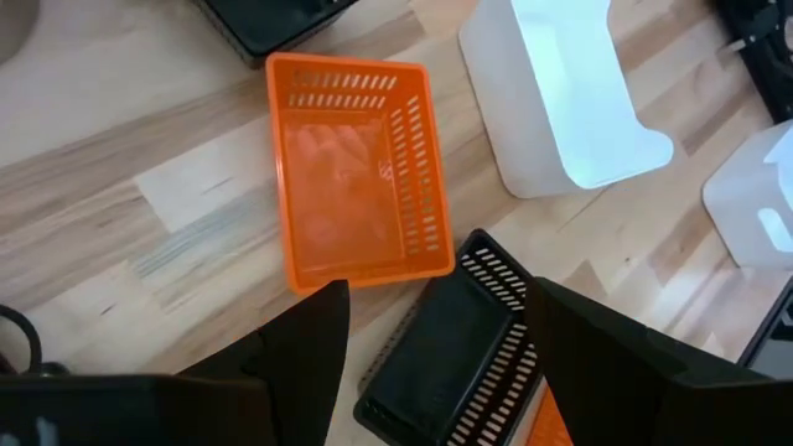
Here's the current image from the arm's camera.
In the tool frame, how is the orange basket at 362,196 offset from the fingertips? You'd move 42 millimeters left, 32 millimeters down and 216 millimeters forward.
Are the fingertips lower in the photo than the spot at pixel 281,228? Yes.
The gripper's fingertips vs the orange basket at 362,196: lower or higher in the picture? The gripper's fingertips are lower in the picture.
